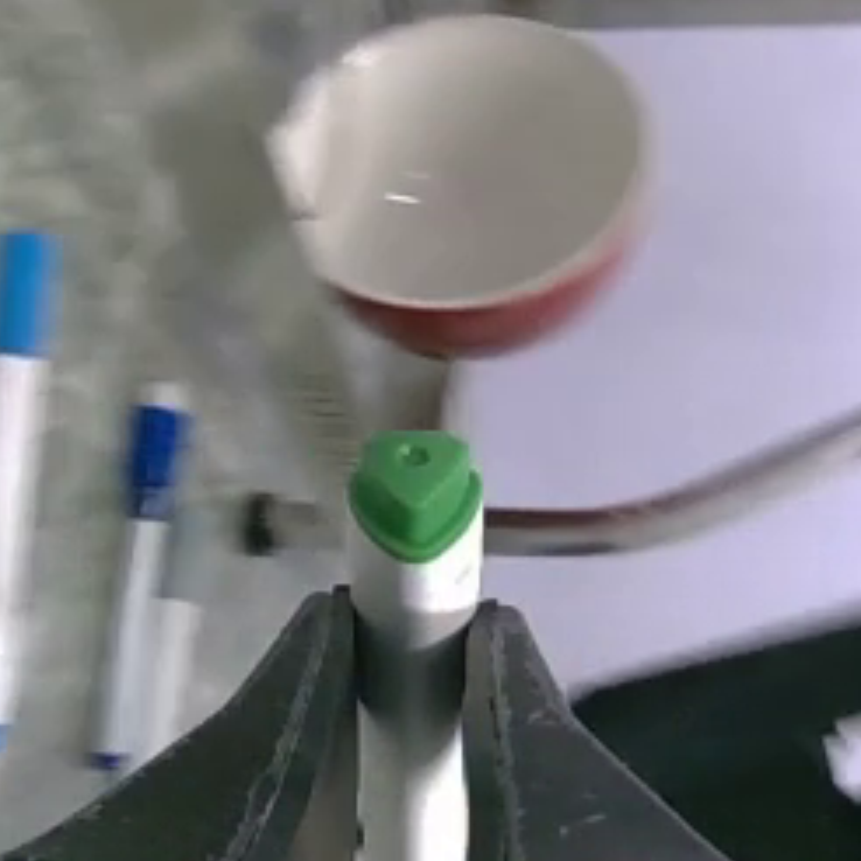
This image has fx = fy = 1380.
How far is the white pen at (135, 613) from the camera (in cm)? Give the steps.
Actual span ~ 11.1 cm
Edge pixels: (118, 766), (163, 384)
Span in the image = sqrt((163 - 118)**2 + (766 - 384)**2) = 385 px
Depth = focal length * actual span / span in the image = 1380 * 11.1 / 385 = 39.8 cm
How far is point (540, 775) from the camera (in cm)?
9.4
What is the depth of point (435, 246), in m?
0.43
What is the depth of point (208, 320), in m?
0.45
